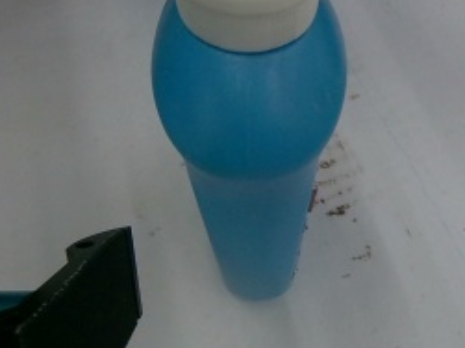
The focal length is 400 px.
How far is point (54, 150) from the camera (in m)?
0.274
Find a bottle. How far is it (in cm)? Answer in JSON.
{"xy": [249, 54], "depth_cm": 9.0}
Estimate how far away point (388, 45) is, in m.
0.322
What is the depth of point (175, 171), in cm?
27.2
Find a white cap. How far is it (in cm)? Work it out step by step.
Position in the image: (241, 23)
Opposite edges: (186, 24), (310, 24)
Apparent size = 310 - 186 = 124 px
Physical size ≈ 2.8 cm
Distance = focal length · physical size / apparent size = 400 · 2.8 / 124 = 9.0 cm
